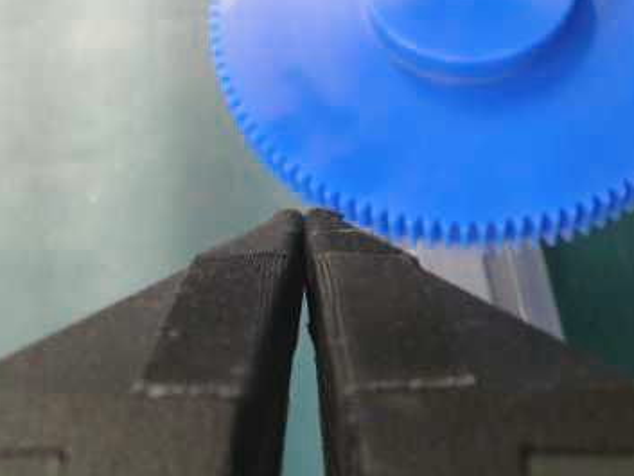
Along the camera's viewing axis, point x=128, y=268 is 40.2 centimeters out.
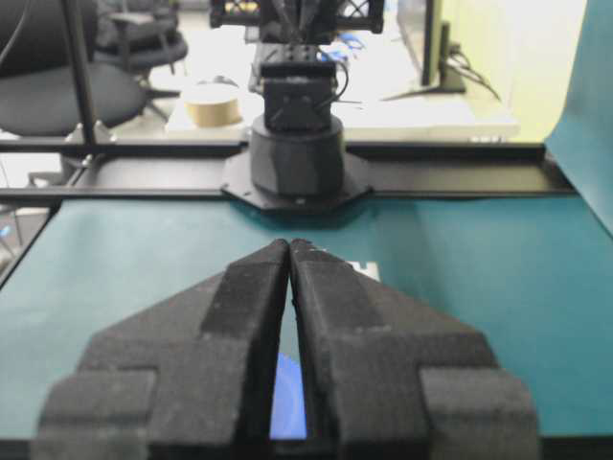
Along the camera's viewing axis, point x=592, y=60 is 75.3 centimeters out.
